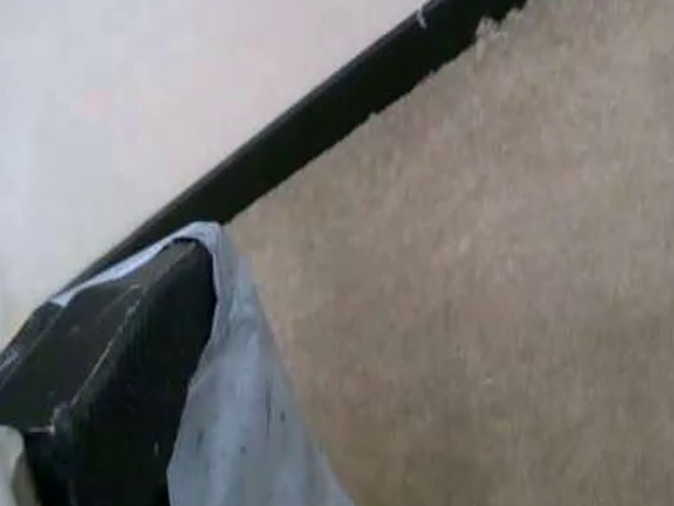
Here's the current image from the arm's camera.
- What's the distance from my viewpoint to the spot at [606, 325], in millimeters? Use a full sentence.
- Looking through the camera, the spot at [606, 325] is about 337 mm away.
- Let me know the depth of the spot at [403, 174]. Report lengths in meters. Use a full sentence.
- In this image, the depth of the spot at [403, 174] is roughly 0.511 m.
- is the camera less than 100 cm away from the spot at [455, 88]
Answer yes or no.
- Yes.
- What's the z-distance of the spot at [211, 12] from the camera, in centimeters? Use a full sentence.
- Looking through the camera, the spot at [211, 12] is about 51.1 cm away.
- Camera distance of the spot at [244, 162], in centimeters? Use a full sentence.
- From the viewpoint of this photo, the spot at [244, 162] is 61.4 cm away.
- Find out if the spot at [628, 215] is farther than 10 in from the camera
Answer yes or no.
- Yes.
